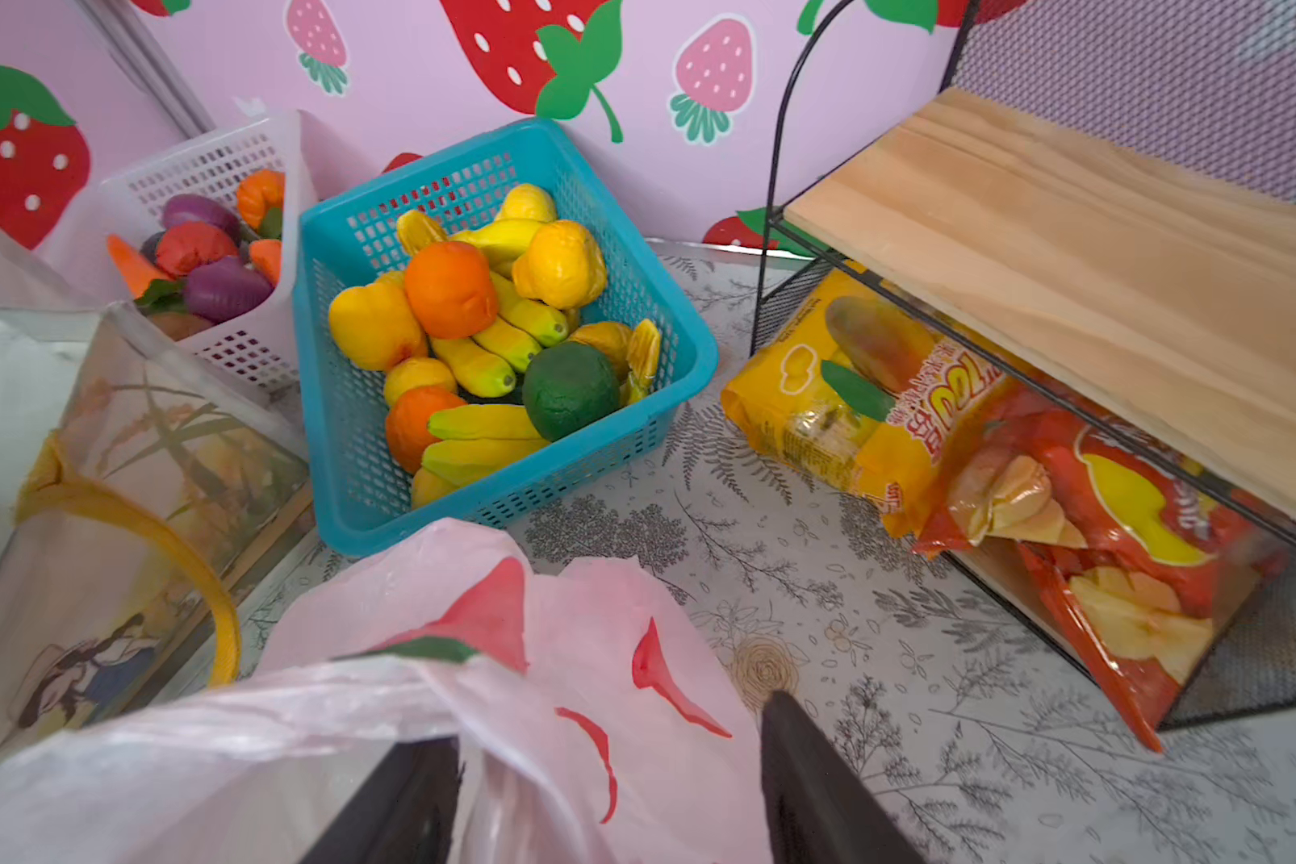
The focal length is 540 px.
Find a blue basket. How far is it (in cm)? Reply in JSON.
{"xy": [459, 183], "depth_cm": 53.1}
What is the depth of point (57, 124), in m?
0.57
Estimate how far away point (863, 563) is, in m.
0.36
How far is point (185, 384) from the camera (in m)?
0.30
